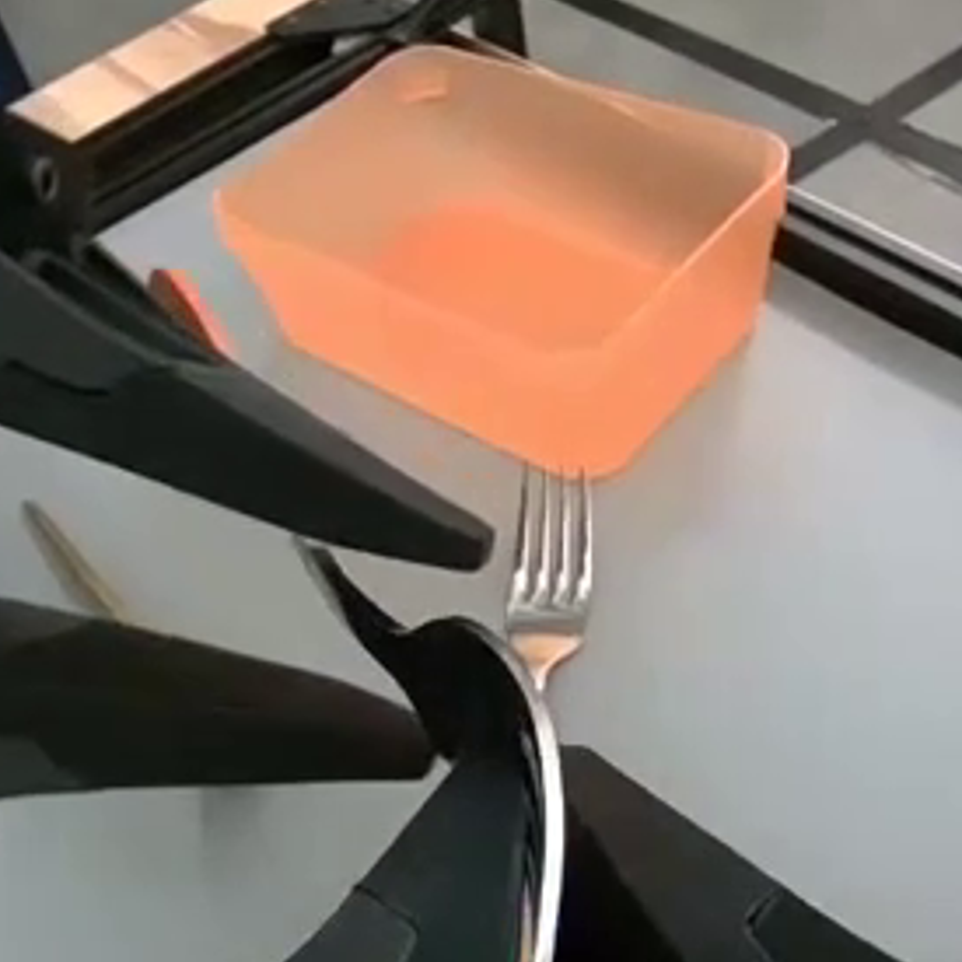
[INFO] farther from viewpoint the orange bin at (x=501, y=232) vs the fork: The orange bin.
[INFO] true width of the orange bin at (x=501, y=232): 202 millimeters.
[INFO] real distance the fork at (x=547, y=596) to the orange bin at (x=501, y=232): 198 millimeters.
